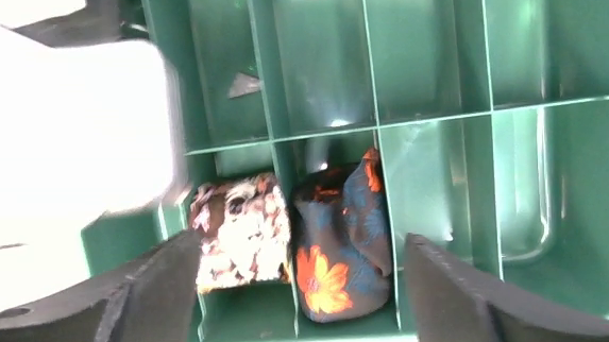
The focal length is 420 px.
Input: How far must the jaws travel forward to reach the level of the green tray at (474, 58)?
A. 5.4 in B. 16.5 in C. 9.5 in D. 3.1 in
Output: A
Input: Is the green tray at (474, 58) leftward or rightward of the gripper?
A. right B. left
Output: A
